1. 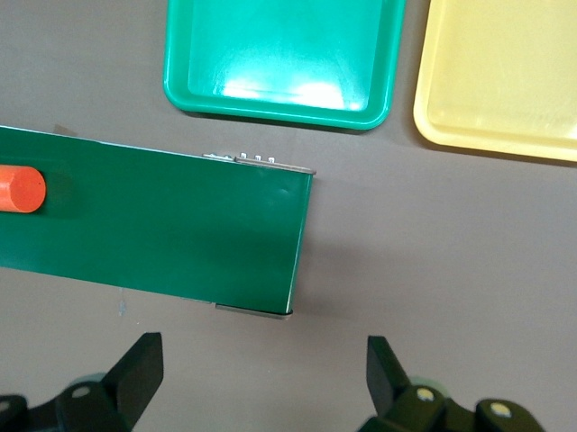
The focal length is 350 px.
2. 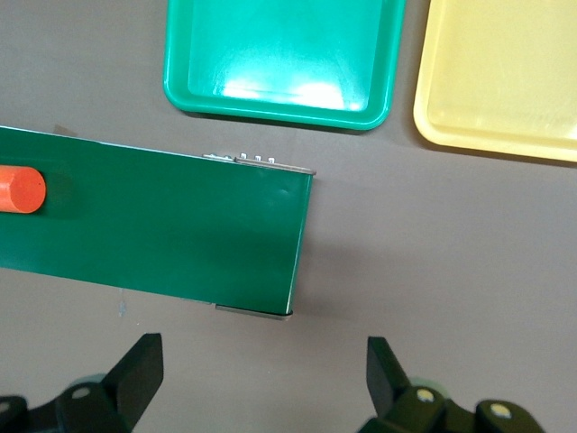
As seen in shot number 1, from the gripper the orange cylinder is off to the left.
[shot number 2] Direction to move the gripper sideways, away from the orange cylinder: right.
